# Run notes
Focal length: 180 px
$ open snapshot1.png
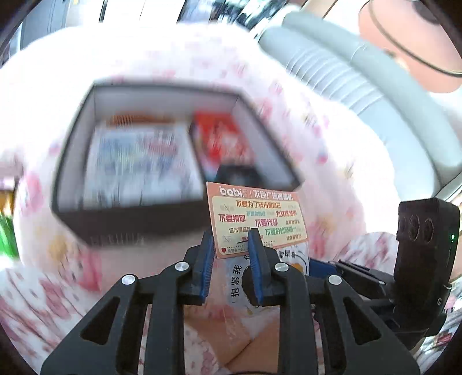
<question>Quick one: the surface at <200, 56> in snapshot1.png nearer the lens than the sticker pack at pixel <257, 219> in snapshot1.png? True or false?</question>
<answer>False</answer>
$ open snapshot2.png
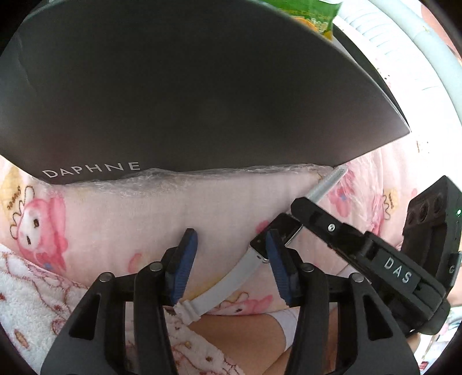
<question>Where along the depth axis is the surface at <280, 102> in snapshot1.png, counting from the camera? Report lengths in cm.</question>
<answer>Around 43.7 cm</answer>
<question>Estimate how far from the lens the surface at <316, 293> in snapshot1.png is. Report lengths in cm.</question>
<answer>Around 6.3 cm</answer>
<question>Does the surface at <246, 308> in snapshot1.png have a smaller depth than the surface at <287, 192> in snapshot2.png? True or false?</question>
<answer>True</answer>
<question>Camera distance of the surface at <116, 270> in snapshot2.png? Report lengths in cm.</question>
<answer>Around 10.5 cm</answer>
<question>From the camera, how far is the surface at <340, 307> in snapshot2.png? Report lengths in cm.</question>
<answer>Around 6.3 cm</answer>
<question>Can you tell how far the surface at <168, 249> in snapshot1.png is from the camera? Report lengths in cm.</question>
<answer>Around 20.5 cm</answer>
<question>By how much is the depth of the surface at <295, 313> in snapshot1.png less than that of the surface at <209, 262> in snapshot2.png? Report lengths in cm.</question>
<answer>7.4 cm</answer>
